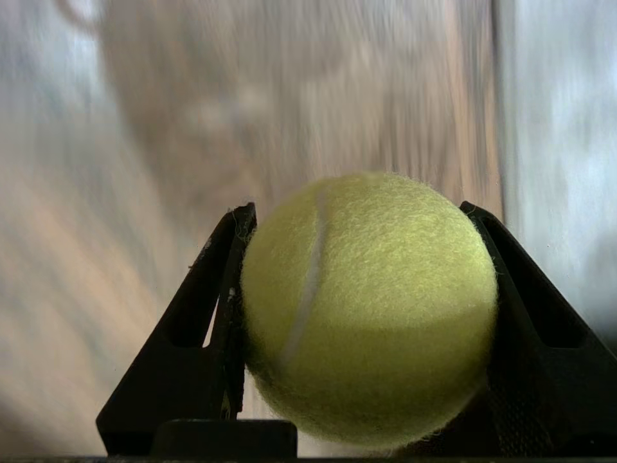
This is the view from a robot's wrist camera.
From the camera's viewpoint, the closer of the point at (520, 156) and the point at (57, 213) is the point at (57, 213).
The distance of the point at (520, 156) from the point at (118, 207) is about 33 cm.
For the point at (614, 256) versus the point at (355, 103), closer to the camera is the point at (355, 103).
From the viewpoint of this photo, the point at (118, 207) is 30 cm away.
